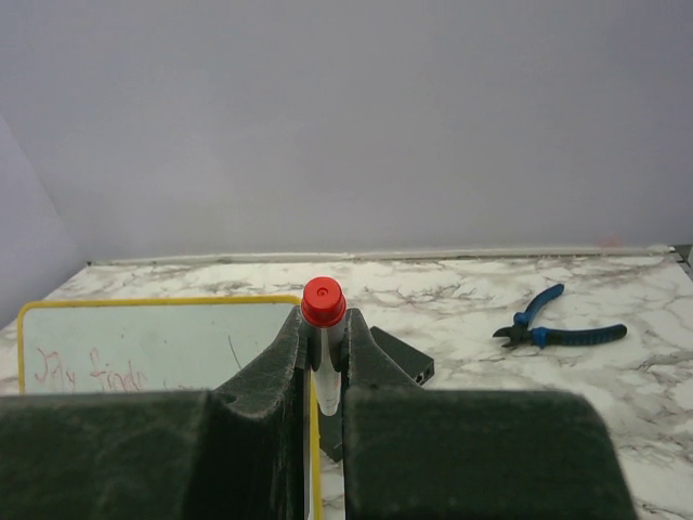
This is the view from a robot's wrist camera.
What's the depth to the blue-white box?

not found

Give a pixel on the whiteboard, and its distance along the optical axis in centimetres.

column 152, row 330, 36.7 cm

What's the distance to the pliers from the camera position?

~50.3 cm

